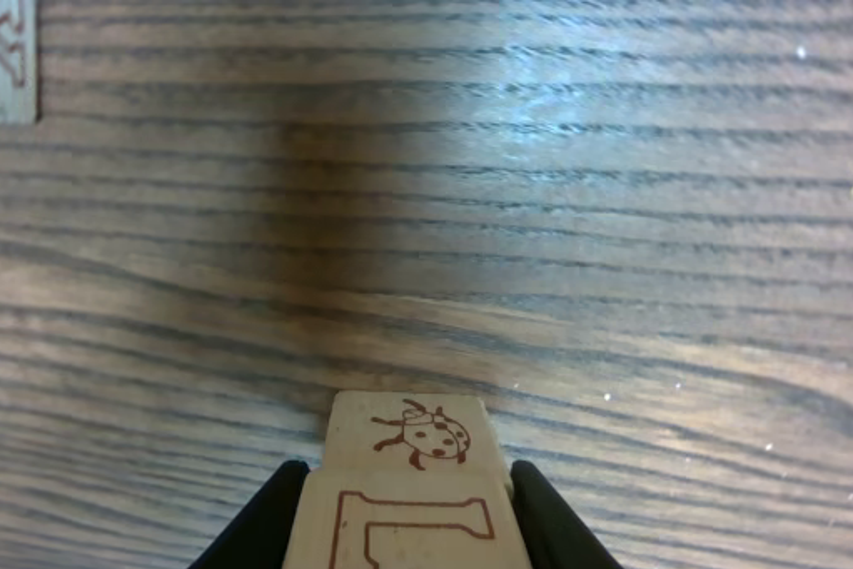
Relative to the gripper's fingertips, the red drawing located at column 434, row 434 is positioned 0.8 cm right, 1.1 cm up and 0.3 cm forward.
